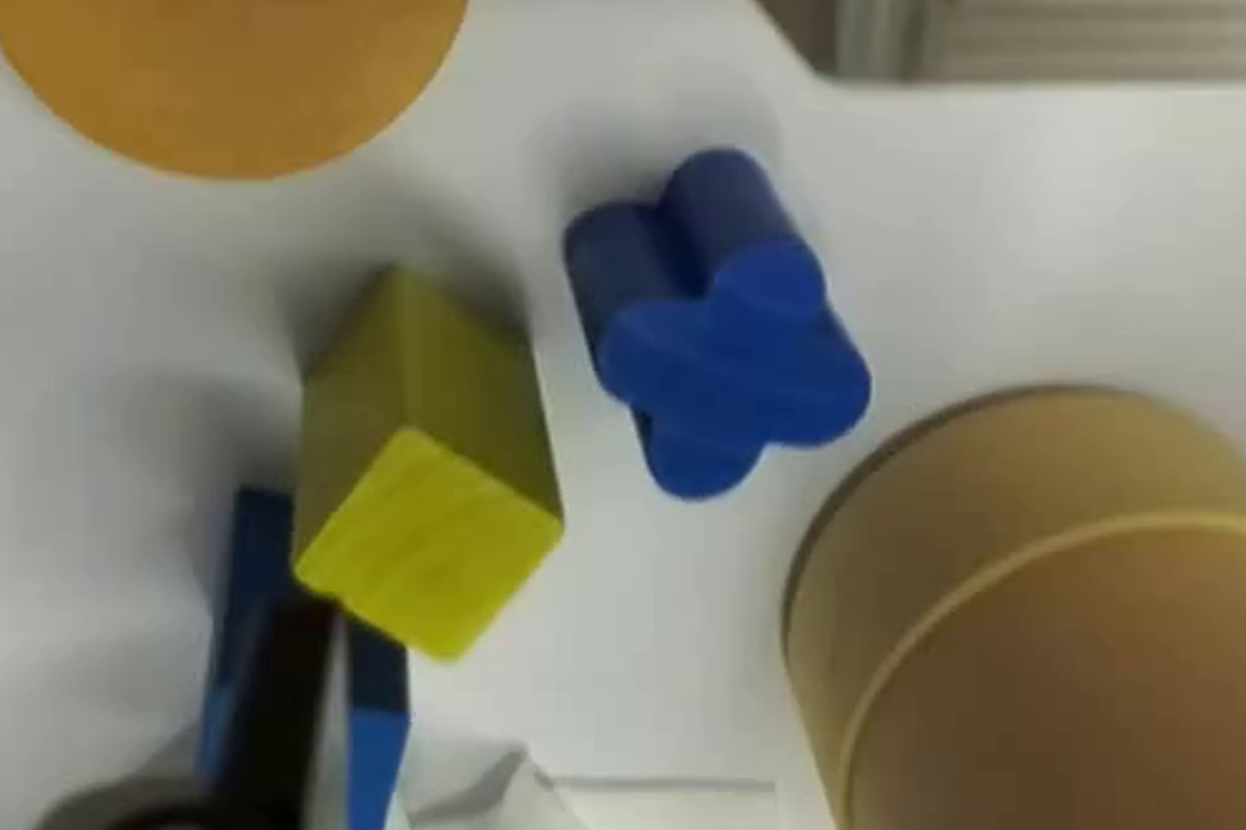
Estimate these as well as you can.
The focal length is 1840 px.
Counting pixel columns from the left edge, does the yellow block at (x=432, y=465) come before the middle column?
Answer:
Yes
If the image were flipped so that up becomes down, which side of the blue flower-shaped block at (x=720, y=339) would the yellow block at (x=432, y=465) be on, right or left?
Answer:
Left
